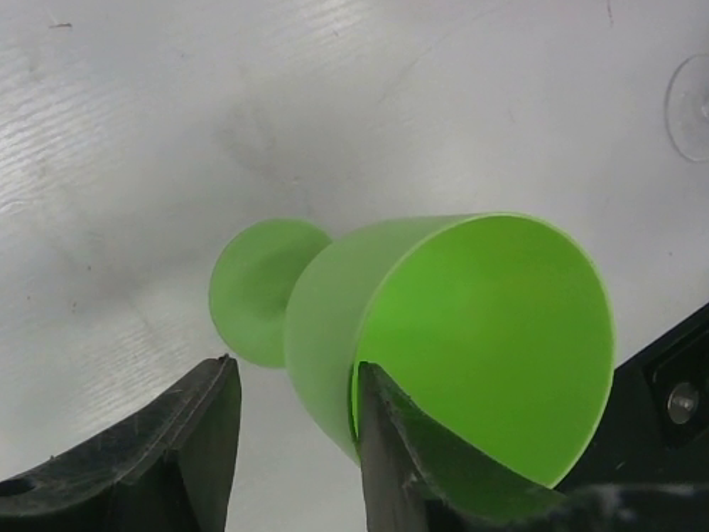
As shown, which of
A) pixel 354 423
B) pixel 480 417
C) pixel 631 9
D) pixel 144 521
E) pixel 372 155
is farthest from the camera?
pixel 631 9

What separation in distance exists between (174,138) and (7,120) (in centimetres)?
6.9

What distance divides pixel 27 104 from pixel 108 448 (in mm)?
218

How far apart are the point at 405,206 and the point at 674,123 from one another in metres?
0.209

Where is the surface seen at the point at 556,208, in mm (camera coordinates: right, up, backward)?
(122, 34, -385)

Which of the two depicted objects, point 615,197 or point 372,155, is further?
point 615,197

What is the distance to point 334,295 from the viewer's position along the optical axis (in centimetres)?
16.6

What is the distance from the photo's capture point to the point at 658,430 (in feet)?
1.443

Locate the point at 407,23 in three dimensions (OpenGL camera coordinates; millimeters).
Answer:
(27, 125, -329)

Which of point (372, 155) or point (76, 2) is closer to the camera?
point (76, 2)

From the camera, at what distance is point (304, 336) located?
176 millimetres

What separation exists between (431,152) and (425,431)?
0.865 ft

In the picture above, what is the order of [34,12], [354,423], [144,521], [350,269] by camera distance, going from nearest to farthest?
1. [144,521]
2. [354,423]
3. [350,269]
4. [34,12]

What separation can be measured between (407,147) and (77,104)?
6.48 inches

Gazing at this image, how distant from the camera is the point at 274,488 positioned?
31.9 centimetres

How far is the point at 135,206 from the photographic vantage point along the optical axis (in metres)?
0.276

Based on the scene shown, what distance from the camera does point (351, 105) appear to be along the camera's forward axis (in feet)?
1.048

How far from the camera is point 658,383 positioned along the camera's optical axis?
427 mm

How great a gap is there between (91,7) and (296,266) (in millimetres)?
147

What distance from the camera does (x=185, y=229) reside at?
0.942ft

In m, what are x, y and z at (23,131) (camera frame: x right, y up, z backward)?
(-0.140, 0.057, -0.253)

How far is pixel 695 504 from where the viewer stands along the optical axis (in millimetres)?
33
